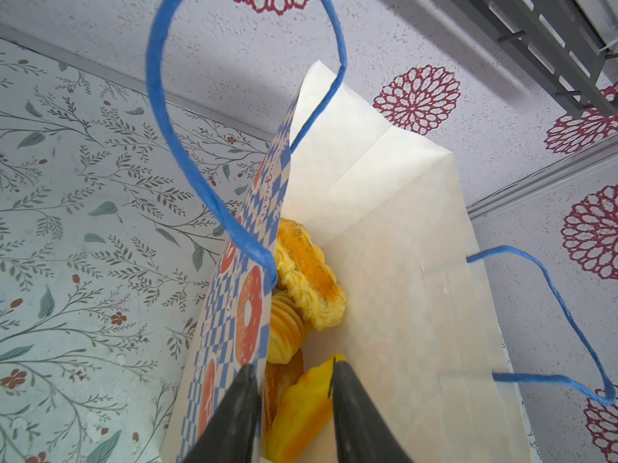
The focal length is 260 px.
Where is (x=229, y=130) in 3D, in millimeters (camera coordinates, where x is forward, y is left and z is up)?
(478, 151, 178)

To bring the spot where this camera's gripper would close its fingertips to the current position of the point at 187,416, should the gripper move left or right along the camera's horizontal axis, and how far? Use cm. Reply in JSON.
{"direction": "left", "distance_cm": 9.4}

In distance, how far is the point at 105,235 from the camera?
1.040 feet

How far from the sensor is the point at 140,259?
0.328 metres

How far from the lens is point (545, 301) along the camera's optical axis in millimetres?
681

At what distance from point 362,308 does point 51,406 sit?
1.057ft

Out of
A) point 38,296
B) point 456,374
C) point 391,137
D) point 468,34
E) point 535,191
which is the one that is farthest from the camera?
point 535,191

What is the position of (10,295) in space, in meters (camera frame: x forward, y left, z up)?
(0.254, 0.309, -0.062)

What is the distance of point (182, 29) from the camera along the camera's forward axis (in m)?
0.382

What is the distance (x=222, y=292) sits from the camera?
208 mm

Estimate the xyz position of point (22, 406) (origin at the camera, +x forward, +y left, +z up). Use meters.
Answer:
(0.233, 0.271, -0.155)

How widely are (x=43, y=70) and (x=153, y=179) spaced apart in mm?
208

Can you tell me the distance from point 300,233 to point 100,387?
264mm

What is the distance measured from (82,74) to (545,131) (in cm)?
88.8

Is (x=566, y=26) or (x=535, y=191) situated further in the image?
(x=535, y=191)

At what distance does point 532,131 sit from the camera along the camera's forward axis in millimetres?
592

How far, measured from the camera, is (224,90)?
47.0 cm

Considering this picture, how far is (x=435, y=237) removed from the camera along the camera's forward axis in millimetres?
238

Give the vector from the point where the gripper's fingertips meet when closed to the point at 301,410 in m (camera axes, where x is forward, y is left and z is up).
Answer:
(0.156, 0.003, -0.111)

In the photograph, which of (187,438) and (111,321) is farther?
(111,321)

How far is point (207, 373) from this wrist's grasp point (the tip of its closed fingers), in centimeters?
12.5

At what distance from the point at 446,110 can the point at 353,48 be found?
238 millimetres

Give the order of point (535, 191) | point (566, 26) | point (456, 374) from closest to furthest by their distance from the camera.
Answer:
point (456, 374)
point (566, 26)
point (535, 191)

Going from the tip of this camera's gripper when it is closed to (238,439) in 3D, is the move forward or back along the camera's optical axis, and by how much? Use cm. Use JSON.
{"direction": "back", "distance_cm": 3.4}

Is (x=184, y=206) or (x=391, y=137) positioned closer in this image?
(x=391, y=137)

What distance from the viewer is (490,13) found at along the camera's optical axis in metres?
0.300

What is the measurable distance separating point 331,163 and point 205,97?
34.6 centimetres
